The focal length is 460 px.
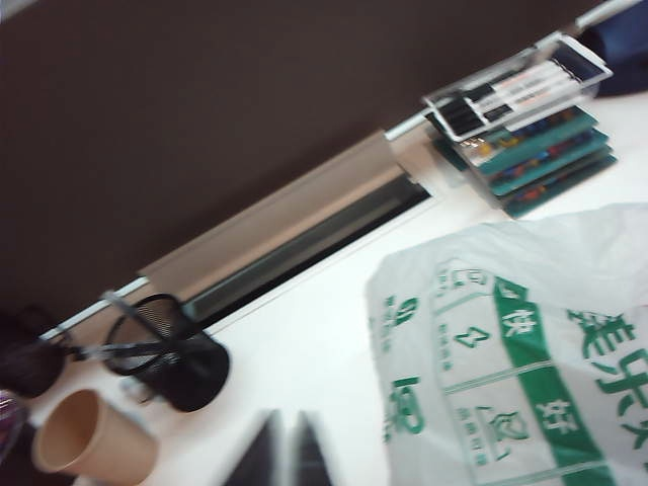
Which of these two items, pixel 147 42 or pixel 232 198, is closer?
pixel 147 42

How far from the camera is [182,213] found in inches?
23.47

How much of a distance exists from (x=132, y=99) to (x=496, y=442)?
1.528 ft

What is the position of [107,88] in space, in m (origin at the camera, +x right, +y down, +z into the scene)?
(-0.231, -0.160, 0.475)

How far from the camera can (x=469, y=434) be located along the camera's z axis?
247 mm

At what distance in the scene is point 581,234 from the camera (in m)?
0.356

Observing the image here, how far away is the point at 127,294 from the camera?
25.53 inches

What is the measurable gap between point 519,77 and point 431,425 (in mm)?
428

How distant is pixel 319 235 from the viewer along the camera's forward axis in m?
0.597

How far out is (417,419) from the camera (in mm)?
268

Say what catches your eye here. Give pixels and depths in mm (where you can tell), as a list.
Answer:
- black mesh pen holder [167, 350]
- brown partition [204, 123]: 533 mm
- bag [516, 354]: 245 mm
- paper cup [90, 447]: 394 mm

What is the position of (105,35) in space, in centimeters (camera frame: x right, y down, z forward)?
(-21.9, -20.1, 44.6)

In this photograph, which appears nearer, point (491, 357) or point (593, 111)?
point (491, 357)

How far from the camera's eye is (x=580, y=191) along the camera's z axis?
1.601ft

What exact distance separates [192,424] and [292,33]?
43.3 cm

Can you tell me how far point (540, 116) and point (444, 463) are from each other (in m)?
0.392

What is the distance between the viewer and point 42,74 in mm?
446

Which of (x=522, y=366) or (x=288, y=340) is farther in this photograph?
(x=288, y=340)
